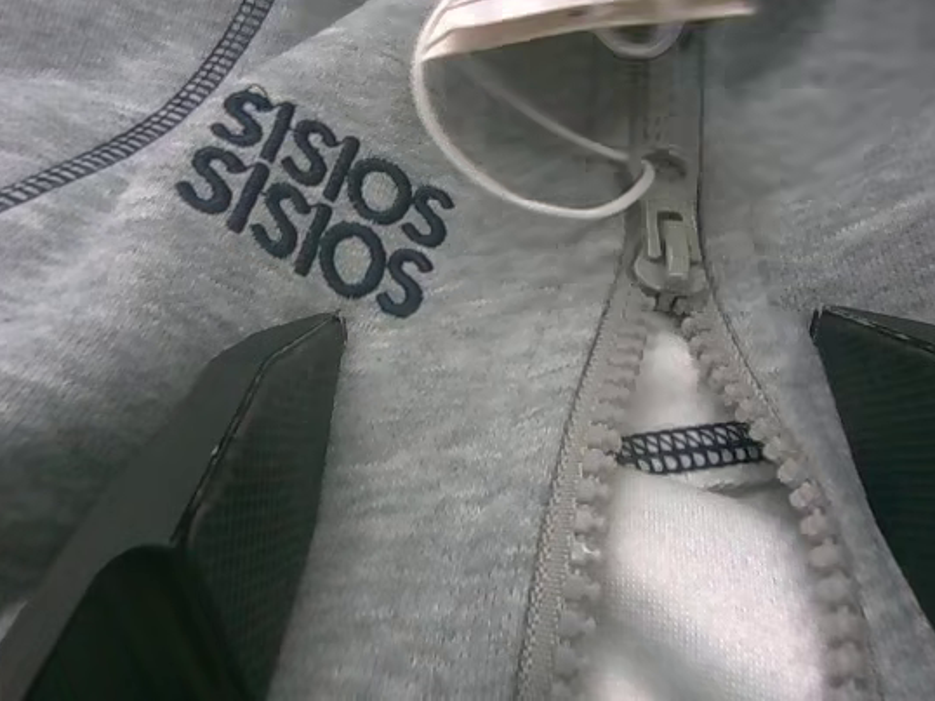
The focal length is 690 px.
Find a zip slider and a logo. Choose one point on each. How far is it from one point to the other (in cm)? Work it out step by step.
Zip slider: pixel (666, 265), depth ≈ 11.3 cm
Logo: pixel (287, 213), depth ≈ 10.8 cm
Offset in the image plane ≈ 6.1 cm
Depth offset = 11.3 - 10.8 = 0.5 cm
Distance = √(offset in the image plane² + depth offset²) = √(6.1² + 0.5²) = 6.1 cm
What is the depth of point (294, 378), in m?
0.087
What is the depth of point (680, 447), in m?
0.101
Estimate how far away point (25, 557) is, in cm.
7.3
